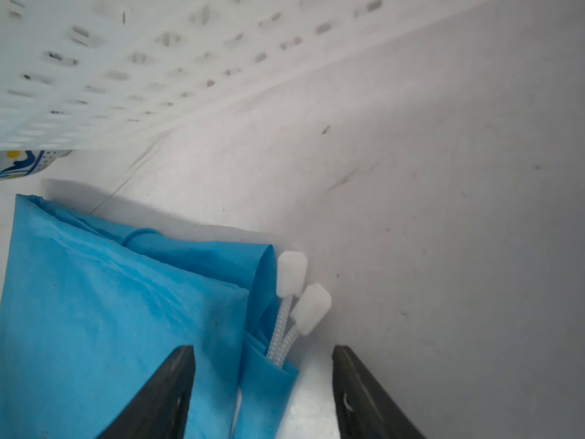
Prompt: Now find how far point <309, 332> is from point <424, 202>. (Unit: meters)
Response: ~0.064 m

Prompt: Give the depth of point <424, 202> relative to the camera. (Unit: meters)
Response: ~0.093 m

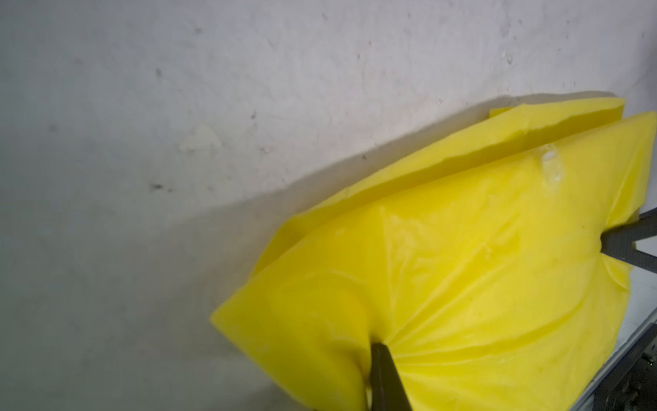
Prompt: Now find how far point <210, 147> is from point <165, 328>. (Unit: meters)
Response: ~0.046 m

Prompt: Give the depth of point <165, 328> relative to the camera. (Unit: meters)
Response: ~0.071 m

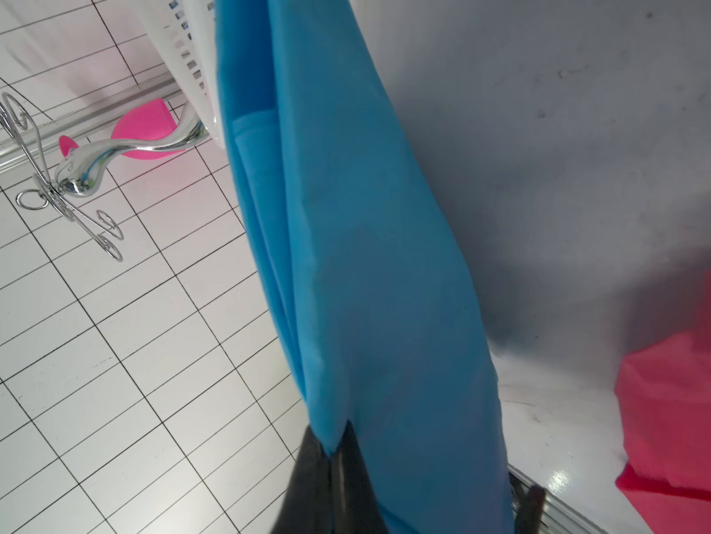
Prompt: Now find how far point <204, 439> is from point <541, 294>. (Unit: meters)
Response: ~0.670 m

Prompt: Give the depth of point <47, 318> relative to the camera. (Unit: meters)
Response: ~0.507 m

